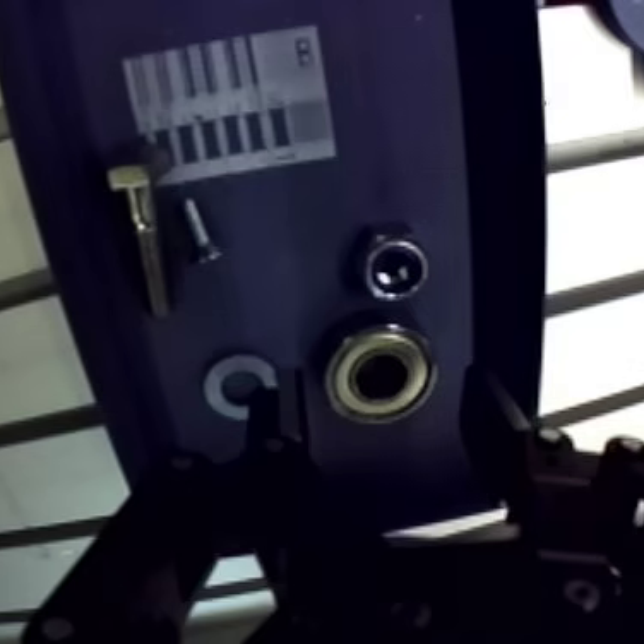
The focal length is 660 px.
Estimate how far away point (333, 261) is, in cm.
18.5
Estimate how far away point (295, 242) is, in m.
0.182
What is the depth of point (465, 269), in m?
0.188
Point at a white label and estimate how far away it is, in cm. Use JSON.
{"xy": [228, 95], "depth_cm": 16.1}
